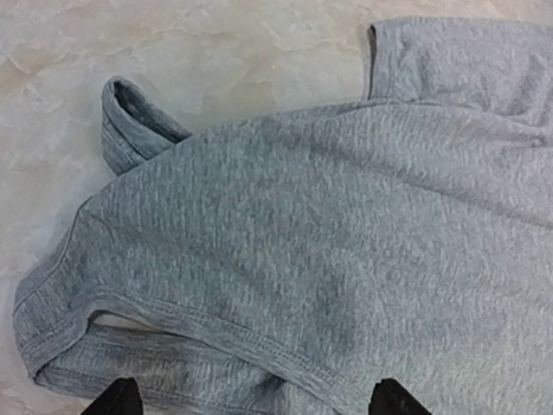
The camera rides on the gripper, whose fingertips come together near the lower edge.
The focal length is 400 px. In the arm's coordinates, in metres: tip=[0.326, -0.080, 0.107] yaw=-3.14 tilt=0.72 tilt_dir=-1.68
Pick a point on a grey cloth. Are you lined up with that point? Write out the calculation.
Grey cloth: at (429, 235)
Where the gripper would land if lowered straight down: (235, 355)
Error right in the image ≈ 0.110 m
Error up in the image ≈ 0.063 m
Image right, in the arm's axes = (cos(yaw), sin(yaw)) = (cos(-3.14), sin(-3.14)) = (-1.000, -0.002)
Image up, in the arm's axes = (-sin(yaw), cos(yaw)) = (0.002, -1.000)
Move = error right · image right + error up · image up = 0.110 · (-1.000, -0.002) + 0.063 · (0.002, -1.000) = (-0.110, -0.063) m
Goal = tip + move = (0.326, -0.080) + (-0.110, -0.063) = (0.216, -0.143) m
Length of the move = √((-0.110)² + (-0.063)²) = 0.127 m
Lined up (within 0.02 m)? 0.127 ≥ 0.02, so no
